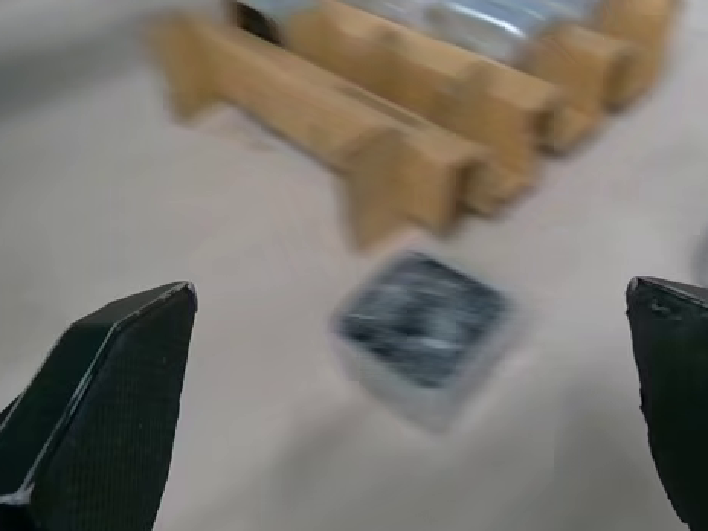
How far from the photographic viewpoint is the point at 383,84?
0.851ft

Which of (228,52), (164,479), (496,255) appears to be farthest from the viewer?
(228,52)

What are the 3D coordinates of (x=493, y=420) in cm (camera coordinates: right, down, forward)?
(3.9, 4.4, 17.1)

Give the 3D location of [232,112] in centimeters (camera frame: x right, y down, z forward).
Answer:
(-6.0, -7.6, 29.8)

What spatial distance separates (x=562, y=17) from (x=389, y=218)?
115 millimetres

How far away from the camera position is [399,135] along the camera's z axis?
201mm

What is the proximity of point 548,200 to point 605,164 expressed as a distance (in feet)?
0.108

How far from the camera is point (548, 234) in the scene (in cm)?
21.9

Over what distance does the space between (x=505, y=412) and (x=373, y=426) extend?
3.8cm

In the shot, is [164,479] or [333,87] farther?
[333,87]

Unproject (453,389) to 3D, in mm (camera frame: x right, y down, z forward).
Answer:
(27, 33, 163)

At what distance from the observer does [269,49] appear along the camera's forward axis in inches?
10.33

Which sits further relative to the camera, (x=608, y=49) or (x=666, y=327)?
(x=608, y=49)

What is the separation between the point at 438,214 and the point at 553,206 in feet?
0.166

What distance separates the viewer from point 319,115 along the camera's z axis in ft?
0.780

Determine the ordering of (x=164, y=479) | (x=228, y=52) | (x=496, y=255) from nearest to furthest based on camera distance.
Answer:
(x=164, y=479), (x=496, y=255), (x=228, y=52)

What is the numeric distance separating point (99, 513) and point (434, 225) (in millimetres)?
163

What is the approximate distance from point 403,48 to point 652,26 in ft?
0.336

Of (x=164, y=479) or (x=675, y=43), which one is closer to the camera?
(x=164, y=479)

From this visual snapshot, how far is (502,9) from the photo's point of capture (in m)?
0.244

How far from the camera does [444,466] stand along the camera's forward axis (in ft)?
0.536

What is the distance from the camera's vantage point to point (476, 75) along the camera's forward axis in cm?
23.3

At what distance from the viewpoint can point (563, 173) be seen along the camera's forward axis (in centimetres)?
24.1
